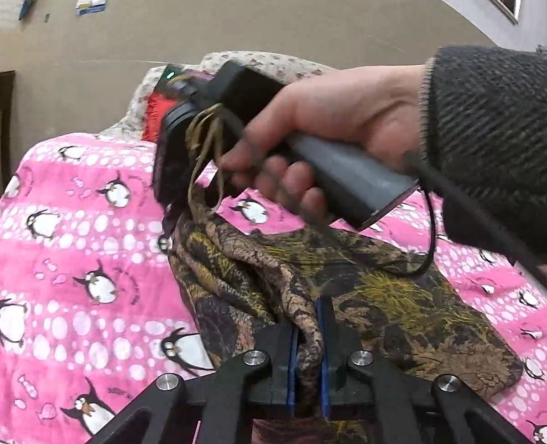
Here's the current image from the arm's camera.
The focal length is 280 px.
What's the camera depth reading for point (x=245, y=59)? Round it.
93 centimetres
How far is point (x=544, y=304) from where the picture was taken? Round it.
34 centimetres
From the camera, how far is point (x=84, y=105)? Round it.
109 centimetres
